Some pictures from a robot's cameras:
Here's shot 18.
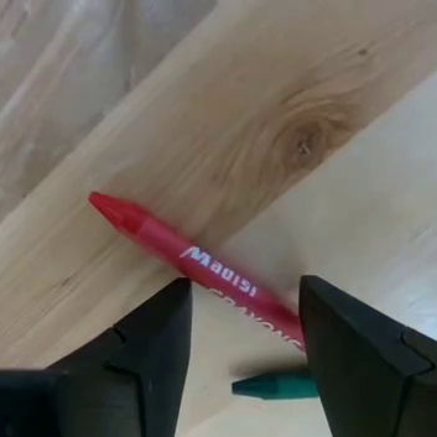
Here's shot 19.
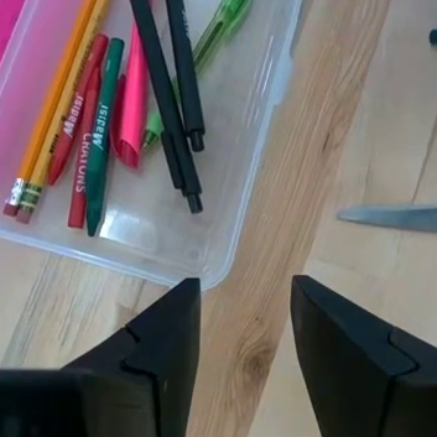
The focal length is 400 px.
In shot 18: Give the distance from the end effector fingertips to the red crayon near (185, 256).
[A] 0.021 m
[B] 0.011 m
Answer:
[A]
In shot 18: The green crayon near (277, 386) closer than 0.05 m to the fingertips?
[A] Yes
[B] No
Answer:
[A]
